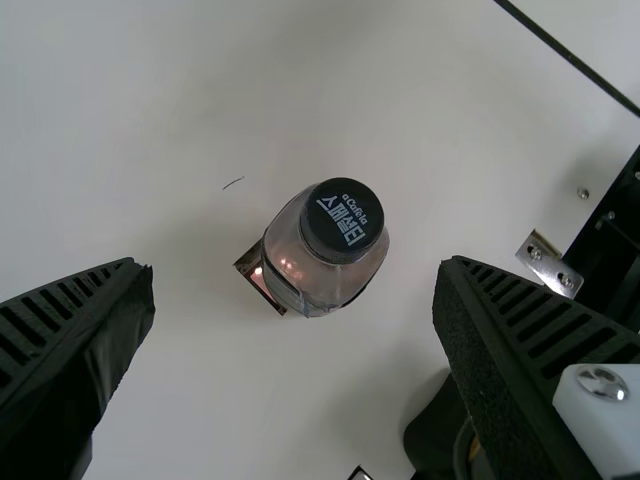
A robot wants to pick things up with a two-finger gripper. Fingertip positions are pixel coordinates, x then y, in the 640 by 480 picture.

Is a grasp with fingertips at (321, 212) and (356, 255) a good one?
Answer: No

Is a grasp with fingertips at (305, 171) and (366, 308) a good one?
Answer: Yes

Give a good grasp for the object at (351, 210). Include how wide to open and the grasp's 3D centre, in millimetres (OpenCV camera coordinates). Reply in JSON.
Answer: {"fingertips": [[288, 314], [377, 182]], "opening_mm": 90, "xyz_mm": [9, 5, 210]}

